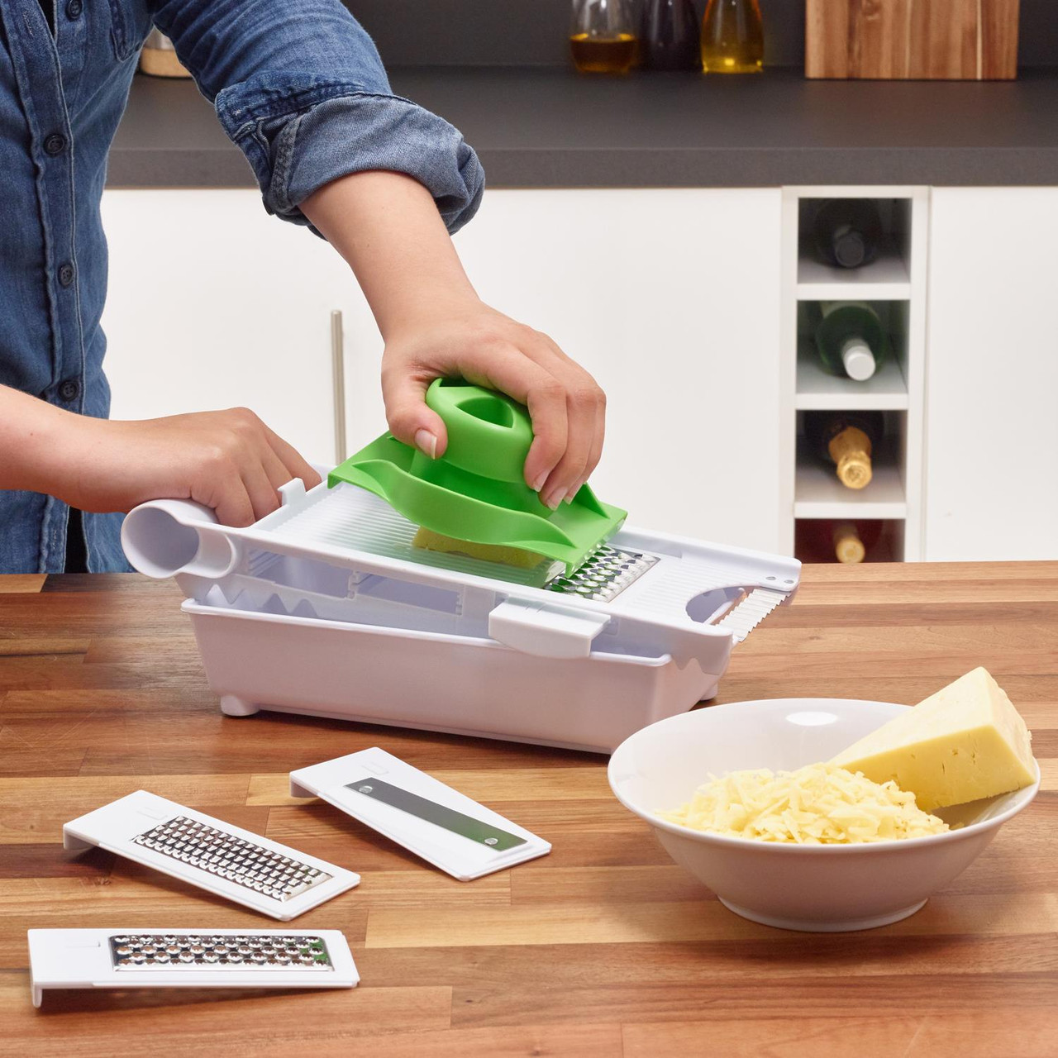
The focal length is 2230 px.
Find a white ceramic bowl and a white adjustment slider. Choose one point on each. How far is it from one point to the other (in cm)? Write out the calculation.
White ceramic bowl: at (793, 866), depth ~ 91.2 cm
White adjustment slider: at (545, 630), depth ~ 107.1 cm
Gap across the image ~ 13.5 cm
Depth gap = 107.1 - 91.2 = 15.9 cm
Total distance = sqrt(gap across the image**2 + depth gap**2) = sqrt(13.5**2 + 15.9**2) = 20.9 cm
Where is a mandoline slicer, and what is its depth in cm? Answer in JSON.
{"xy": [455, 611], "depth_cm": 112.5}
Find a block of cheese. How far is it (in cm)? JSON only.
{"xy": [950, 745], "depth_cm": 95.1}
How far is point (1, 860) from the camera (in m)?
1.020
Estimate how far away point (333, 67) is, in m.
1.344
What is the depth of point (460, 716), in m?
1.125
